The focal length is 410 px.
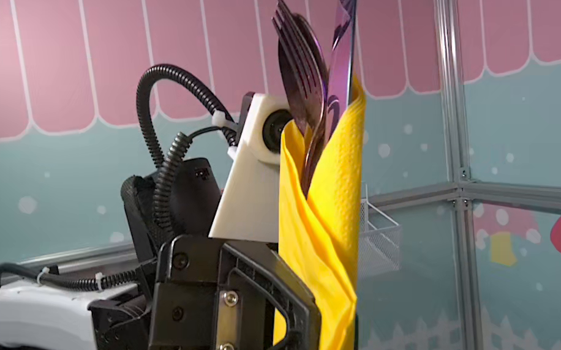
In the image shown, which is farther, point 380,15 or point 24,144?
point 380,15

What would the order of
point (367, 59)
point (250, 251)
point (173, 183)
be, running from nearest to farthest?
point (250, 251)
point (173, 183)
point (367, 59)

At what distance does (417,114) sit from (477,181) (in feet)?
0.611

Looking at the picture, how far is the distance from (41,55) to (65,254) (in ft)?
1.063

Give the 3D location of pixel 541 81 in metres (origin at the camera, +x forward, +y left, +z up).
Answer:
(0.720, -0.460, 0.155)

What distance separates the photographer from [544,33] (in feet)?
2.320

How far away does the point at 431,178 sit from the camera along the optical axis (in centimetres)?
92.1

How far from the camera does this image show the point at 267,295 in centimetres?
15.6

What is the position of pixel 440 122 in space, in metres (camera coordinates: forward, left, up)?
(0.922, -0.359, 0.111)

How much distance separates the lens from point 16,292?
408 mm

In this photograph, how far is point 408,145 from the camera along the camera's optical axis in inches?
35.61

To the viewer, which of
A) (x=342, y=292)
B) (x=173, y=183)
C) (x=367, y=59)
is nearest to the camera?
(x=342, y=292)

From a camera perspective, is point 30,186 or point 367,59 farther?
point 367,59

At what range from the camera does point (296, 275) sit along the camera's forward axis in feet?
0.507

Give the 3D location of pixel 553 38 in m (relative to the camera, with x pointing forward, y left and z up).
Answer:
(0.690, -0.460, 0.215)

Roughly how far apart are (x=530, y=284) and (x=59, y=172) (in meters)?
0.902

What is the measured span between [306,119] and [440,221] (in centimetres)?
83.0

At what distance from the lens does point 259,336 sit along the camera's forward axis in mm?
177

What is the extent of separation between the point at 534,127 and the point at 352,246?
2.506 feet

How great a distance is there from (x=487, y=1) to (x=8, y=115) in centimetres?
90.6

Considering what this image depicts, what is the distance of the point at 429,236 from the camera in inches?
36.29

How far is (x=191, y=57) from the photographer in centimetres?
78.0

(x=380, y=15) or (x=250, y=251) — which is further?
(x=380, y=15)
